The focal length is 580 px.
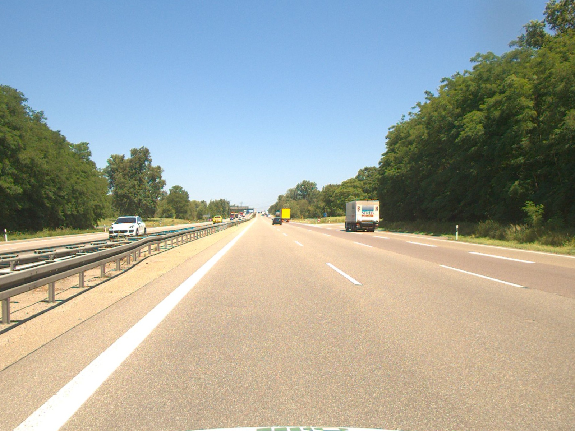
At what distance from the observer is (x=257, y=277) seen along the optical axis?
14.7 m

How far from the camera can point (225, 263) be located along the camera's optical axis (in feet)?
61.6

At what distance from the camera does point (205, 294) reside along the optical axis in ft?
37.8

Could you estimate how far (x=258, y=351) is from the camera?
672cm

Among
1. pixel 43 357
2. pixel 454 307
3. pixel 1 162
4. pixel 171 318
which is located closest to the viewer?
pixel 43 357

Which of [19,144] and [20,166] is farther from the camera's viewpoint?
[20,166]

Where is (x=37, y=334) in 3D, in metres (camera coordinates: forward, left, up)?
(7.41, 3.23, -1.46)

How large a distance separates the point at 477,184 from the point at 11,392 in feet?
183

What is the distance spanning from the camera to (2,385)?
5.16 metres

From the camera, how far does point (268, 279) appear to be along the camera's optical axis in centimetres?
1411

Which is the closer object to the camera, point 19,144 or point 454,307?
point 454,307

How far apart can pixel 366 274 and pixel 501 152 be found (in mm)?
36995

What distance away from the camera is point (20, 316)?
880cm

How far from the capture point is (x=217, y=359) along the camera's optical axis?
6194 mm

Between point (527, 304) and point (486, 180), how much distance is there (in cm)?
4755

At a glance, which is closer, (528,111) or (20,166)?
(528,111)

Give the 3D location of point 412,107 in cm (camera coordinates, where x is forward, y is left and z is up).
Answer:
(7099, -1523, 1253)

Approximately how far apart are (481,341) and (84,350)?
15.7 ft

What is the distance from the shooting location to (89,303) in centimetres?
1006

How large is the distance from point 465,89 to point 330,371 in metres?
58.4

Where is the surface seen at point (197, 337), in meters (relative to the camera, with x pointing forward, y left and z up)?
(7.34, 1.14, -1.48)

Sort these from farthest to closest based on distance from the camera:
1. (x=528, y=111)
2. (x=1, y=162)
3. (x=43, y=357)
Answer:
1. (x=1, y=162)
2. (x=528, y=111)
3. (x=43, y=357)

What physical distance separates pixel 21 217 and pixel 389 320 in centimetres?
7255
